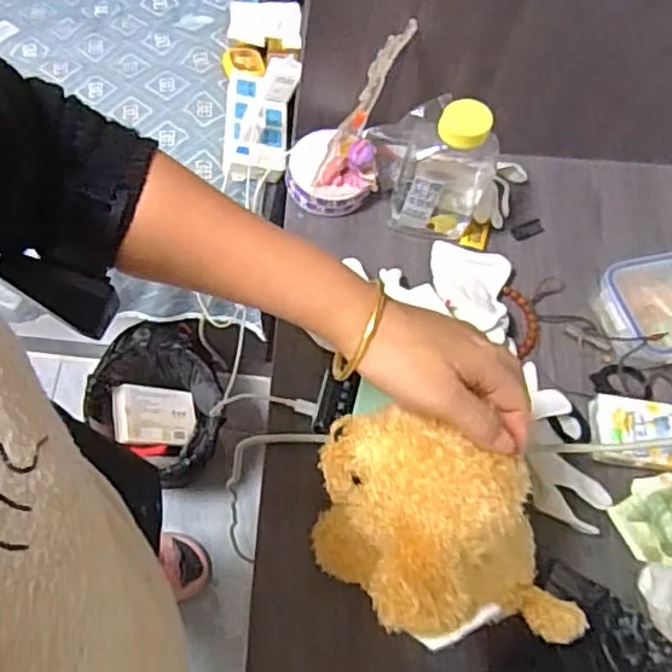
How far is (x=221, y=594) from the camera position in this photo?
1313mm

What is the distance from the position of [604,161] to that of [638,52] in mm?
153

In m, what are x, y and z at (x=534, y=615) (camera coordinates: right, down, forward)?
(0.129, 0.195, 0.546)

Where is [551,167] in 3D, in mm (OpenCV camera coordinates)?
(221, -190, 806)

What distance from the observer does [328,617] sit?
0.574 metres

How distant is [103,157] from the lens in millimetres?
347

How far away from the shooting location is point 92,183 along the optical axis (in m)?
0.341

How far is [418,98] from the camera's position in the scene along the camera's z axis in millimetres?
706

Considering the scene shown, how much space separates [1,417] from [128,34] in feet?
3.919

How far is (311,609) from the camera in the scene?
0.576m

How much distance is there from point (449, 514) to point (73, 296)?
9.54 inches

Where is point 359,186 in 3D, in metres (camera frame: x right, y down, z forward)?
(0.015, -0.155, 0.705)

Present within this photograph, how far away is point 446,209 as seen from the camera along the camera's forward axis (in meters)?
0.697

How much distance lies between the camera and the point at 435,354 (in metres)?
0.381

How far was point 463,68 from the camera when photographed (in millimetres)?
677

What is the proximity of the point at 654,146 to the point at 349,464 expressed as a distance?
1.809ft

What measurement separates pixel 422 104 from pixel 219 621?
1.009 metres
